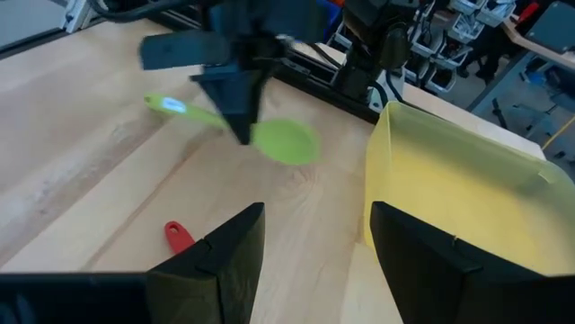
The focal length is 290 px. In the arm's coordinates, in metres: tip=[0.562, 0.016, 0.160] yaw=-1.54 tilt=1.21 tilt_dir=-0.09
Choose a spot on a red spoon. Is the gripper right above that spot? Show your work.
Red spoon: pixel (181, 239)
Where the gripper would land: below the image
Error right in the image ~ -0.059 m
Error up in the image ~ 0.061 m
Image right, in the arm's axes = (cos(yaw), sin(yaw)) = (cos(-1.54), sin(-1.54)) = (0.031, -1.000)
Image up, in the arm's axes = (-sin(yaw), cos(yaw)) = (1.000, 0.031)
Move = error right * image right + error up * image up = -0.059 * (0.031, -1.000) + 0.061 * (1.000, 0.031) = (0.059, 0.061) m
Target = tip + move = (0.562, 0.016) + (0.059, 0.061) = (0.621, 0.077) m
Distance to move = sqrt(0.059**2 + 0.061**2) = 0.085 m
Lined up (within 0.02 m)? 0.085 >= 0.02, so no
